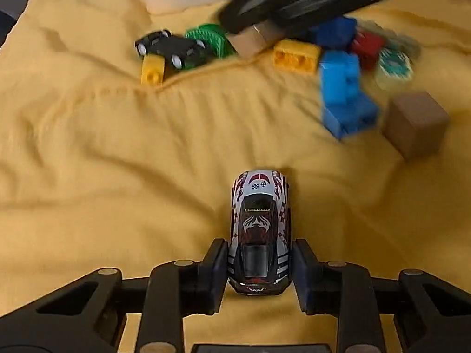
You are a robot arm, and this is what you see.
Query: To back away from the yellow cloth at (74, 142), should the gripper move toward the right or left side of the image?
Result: Right.
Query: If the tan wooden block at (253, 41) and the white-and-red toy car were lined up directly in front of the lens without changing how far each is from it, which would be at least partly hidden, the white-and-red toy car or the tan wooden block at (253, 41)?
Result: The tan wooden block.
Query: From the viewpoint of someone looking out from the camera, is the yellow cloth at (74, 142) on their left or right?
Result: Left.
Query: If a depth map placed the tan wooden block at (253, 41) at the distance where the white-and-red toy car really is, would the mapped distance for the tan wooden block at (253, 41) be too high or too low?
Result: Too low.
